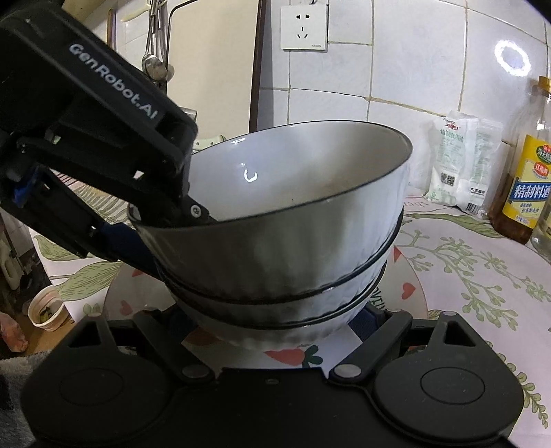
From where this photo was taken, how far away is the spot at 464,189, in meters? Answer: I'd estimate 0.288m.
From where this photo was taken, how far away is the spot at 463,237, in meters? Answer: I'd estimate 0.263m.
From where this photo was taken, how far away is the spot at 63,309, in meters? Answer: I'd estimate 0.181m.
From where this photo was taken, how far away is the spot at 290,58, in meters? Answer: I'd estimate 0.376m.
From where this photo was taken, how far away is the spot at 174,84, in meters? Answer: I'd estimate 0.489m.
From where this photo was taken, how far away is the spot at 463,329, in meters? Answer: I'd estimate 0.068m.
